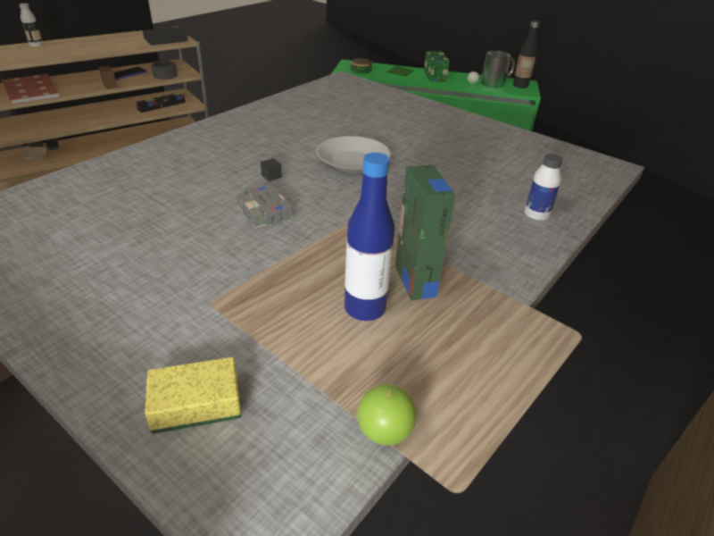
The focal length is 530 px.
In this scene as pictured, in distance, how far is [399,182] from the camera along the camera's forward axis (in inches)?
41.14

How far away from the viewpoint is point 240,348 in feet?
2.239

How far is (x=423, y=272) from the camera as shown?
2.431 ft

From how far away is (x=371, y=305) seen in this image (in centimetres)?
71.6

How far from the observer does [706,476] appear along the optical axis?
944 millimetres

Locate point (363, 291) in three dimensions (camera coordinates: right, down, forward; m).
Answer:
(0.009, 0.031, 0.700)

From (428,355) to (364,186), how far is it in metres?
0.234

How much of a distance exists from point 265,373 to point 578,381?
4.810 ft

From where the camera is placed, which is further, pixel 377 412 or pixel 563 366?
pixel 563 366

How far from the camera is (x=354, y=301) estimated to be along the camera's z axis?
2.350 ft

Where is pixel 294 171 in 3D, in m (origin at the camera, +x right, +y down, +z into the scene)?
(-0.126, -0.194, 1.062)

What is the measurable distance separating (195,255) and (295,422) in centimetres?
35.3

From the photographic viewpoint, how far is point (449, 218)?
69.2cm

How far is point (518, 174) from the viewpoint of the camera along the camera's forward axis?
109.5cm

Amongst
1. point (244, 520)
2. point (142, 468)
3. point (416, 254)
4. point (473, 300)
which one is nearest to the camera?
point (244, 520)

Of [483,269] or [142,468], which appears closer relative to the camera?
[142,468]

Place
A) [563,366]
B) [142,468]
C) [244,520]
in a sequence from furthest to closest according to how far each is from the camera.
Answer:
[563,366], [142,468], [244,520]

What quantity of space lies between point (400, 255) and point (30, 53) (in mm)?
1973

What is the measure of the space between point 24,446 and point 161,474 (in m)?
1.266

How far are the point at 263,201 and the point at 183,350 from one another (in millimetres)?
332

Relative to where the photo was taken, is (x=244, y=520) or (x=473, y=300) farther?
(x=473, y=300)

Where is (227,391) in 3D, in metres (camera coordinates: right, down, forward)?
(-0.143, 0.136, 0.583)

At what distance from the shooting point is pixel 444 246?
0.719 metres
